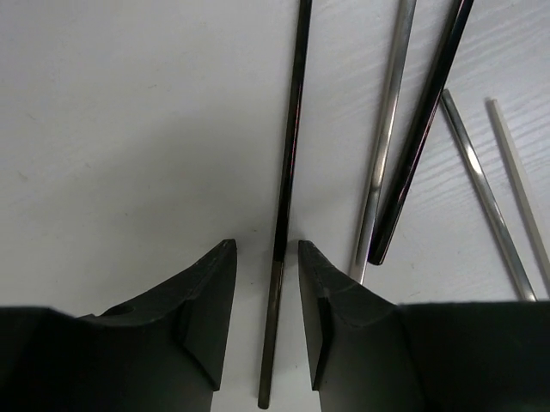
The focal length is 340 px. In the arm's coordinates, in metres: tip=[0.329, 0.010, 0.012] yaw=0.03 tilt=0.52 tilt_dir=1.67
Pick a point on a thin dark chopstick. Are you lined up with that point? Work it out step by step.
Thin dark chopstick: pixel (288, 163)
Where the gripper would land: (264, 244)
Error right in the picture ≈ 0.010 m
Error up in the picture ≈ 0.038 m
Picture right, in the arm's axes = (cos(yaw), sin(yaw)) = (cos(0.03), sin(0.03)) = (1.000, 0.030)
Picture up, in the arm's axes = (-sin(yaw), cos(yaw)) = (-0.030, 1.000)
Move = error right × picture right + error up × picture up = 0.010 × (1.000, 0.030) + 0.038 × (-0.030, 1.000) = (0.009, 0.038) m
Target = tip + move = (0.329, 0.010) + (0.009, 0.038) = (0.338, 0.048) m
Length of the move = √(0.009² + 0.038²) = 0.039 m
Lined up (within 0.02 m)? 0.039 ≥ 0.02, so no
